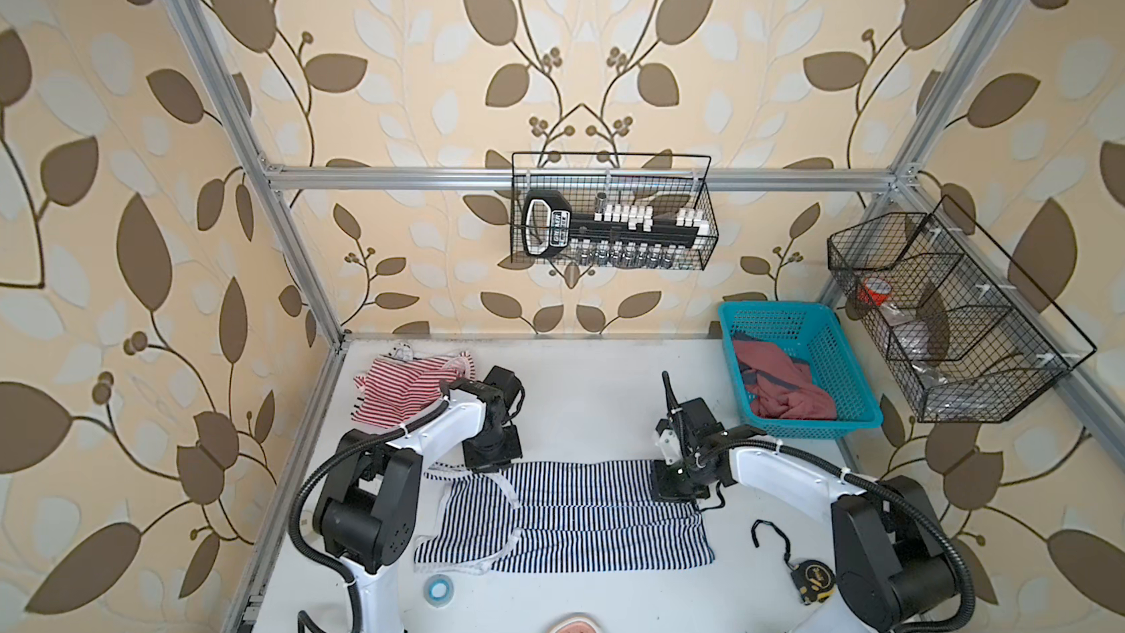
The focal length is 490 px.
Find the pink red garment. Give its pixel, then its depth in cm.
(771, 398), 105.8 cm
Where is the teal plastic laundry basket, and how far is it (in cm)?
(796, 362), 116.4 cm
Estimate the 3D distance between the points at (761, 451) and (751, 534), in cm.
36.1
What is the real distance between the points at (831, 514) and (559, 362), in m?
0.810
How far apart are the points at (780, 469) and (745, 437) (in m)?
0.089
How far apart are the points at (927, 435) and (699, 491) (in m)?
0.459
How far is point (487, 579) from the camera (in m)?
0.860
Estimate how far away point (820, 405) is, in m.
1.024
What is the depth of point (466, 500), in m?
0.955
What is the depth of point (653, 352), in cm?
119.9
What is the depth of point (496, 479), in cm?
96.6
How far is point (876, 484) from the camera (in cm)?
50.9
